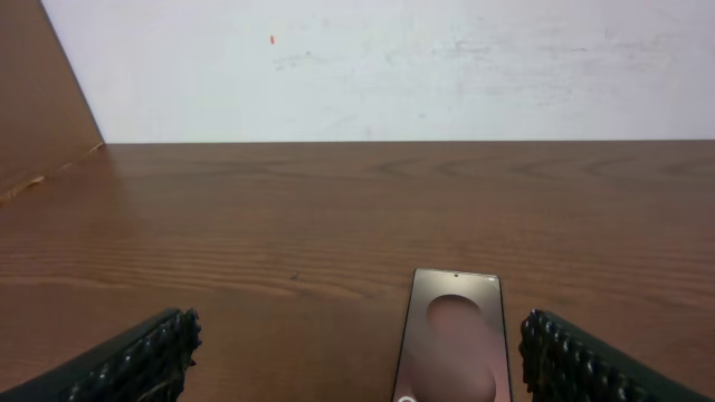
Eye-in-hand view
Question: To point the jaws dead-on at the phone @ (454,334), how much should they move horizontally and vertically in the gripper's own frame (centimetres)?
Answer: 7.1 to the right / 13.8 down

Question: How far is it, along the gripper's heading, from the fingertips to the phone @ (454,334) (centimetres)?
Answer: 13.0

